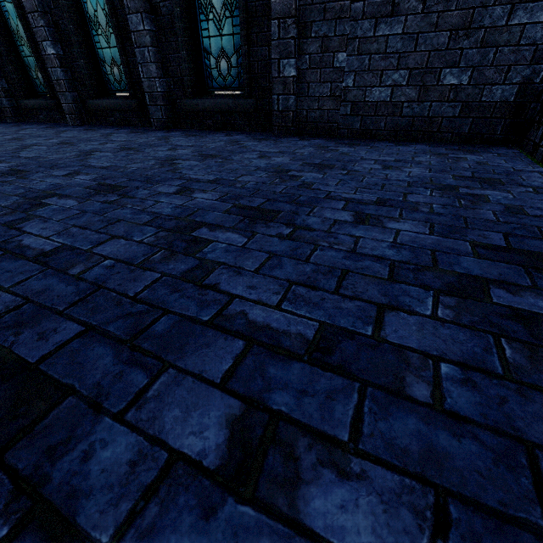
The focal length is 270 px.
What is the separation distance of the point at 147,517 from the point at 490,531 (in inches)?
26.3

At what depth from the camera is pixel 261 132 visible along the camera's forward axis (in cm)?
536

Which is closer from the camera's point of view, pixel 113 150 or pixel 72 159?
pixel 72 159

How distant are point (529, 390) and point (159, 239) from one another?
1664 millimetres

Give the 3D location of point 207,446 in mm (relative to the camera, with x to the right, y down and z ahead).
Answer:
(-154, 420, 651)

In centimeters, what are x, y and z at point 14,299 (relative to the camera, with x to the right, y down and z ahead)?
(-107, 11, 113)

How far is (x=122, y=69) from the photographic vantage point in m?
6.30

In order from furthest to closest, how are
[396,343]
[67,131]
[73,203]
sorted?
[67,131]
[73,203]
[396,343]

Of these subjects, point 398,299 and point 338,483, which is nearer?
point 338,483

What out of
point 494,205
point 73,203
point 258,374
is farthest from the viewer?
point 73,203

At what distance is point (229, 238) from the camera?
1560 millimetres

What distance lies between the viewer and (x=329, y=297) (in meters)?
1.11

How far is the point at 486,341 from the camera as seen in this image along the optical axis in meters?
0.90

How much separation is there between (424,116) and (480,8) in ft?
3.88

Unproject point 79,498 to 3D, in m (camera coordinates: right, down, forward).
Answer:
(-0.40, 0.48, 0.57)

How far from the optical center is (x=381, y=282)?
1.18m

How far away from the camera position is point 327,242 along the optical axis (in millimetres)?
1506

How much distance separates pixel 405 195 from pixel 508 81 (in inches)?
120

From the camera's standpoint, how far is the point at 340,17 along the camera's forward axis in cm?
388

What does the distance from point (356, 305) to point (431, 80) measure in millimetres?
4364

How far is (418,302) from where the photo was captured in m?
1.07

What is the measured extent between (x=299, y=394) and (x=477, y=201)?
2079 millimetres

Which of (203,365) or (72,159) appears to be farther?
(72,159)
